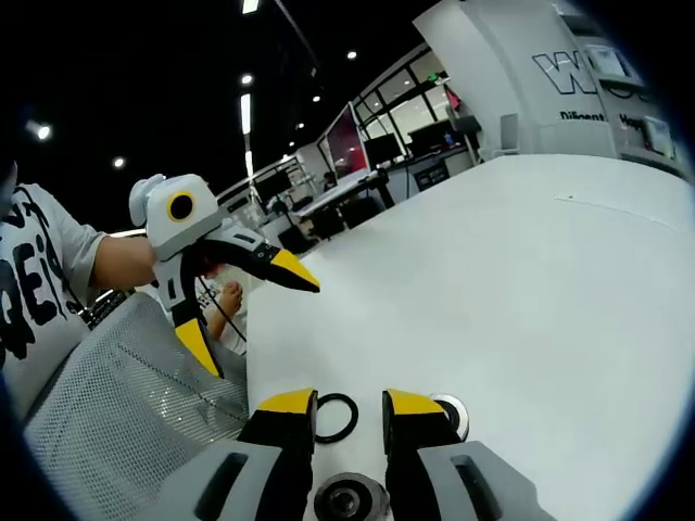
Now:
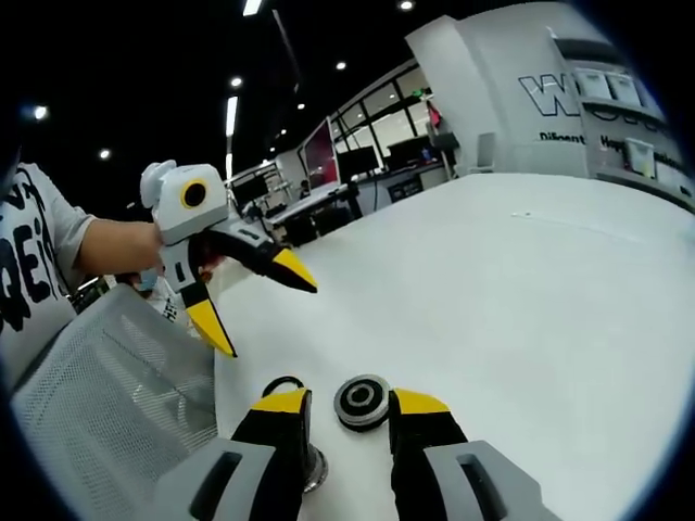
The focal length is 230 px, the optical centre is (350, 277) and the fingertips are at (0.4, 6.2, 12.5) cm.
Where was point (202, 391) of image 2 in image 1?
[231, 397]
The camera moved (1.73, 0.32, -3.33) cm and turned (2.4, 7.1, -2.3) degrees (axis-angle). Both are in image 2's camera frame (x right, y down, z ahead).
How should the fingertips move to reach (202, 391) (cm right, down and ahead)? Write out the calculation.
Same point in image 1: (231, 397)
Lens distortion: too large to triangulate
Depth ~ 22.6 cm
Right of the camera ~ -19.1 cm
Down from the camera ~ 14.8 cm
Offset = (right, down, depth) - fingertips = (-19.1, 14.8, 22.6) - (0.4, 6.2, 12.5) = (-19.5, 8.6, 10.1) cm
If I closed now, would that point be between the fingertips? no
